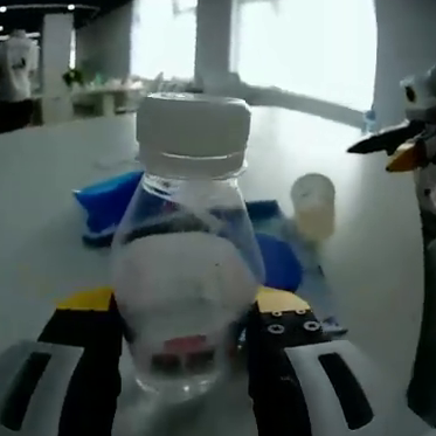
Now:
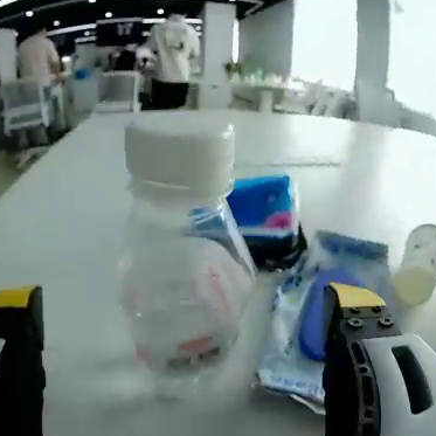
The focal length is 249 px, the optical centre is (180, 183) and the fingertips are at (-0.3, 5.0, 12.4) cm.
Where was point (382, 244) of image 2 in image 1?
[271, 201]
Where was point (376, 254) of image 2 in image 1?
[270, 210]
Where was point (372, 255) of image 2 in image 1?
[267, 212]
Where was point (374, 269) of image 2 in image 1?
[274, 223]
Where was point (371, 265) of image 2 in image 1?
[270, 221]
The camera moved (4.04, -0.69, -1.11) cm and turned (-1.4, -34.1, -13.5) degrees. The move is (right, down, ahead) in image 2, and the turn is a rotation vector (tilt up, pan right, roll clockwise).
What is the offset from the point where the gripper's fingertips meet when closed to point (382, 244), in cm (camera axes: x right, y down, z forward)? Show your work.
Match in image 1: (271, 201)
Lens distortion: too large to triangulate
Estimated depth: about 21.3 cm
Right of the camera: about 23.7 cm
Down from the camera: about 7.2 cm
From the fingertips = (right, down, depth) - fingertips = (23.7, 7.2, 21.3) - (-0.3, 5.0, 12.4) = (24.0, 2.2, 8.9) cm
Between the fingers? no
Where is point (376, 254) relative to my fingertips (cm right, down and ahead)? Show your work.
Match in image 1: (270, 210)
Lens distortion: too large to triangulate
Estimated depth: about 21.3 cm
Right of the camera: about 22.8 cm
Down from the camera: about 8.2 cm
From the fingertips = (right, down, depth) - fingertips = (22.8, 8.2, 21.3) - (-0.3, 5.0, 12.4) = (23.1, 3.2, 8.9) cm
Between the fingers? no
